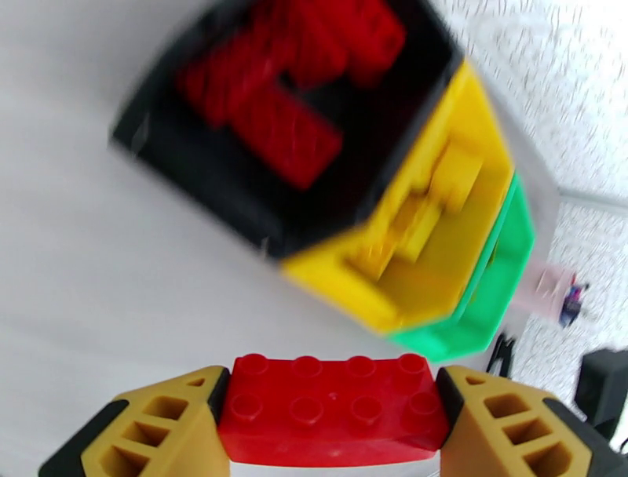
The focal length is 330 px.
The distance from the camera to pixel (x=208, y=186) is 147 mm.
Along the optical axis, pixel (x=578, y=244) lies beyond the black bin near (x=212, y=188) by 468 mm.
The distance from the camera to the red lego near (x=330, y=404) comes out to 76 mm.
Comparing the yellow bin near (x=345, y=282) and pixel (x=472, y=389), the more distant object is the yellow bin near (x=345, y=282).
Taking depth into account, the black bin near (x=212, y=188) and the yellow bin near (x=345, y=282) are 102 mm apart.
